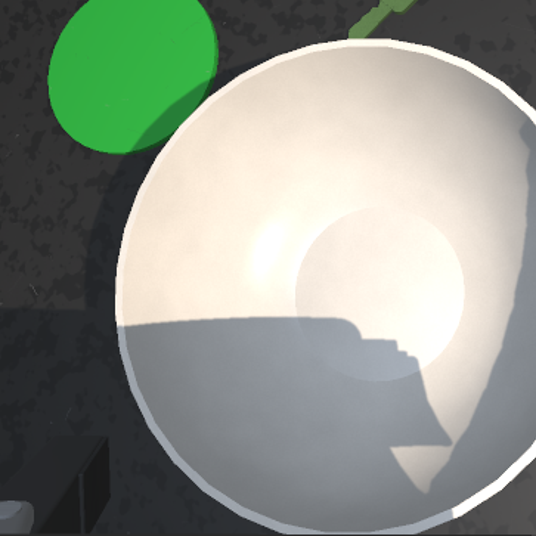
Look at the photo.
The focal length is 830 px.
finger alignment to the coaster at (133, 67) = Left: 11.3 centimetres / up: 8.0 centimetres.
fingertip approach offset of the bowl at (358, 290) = 18.9 centimetres.
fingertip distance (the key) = 25.9 centimetres.
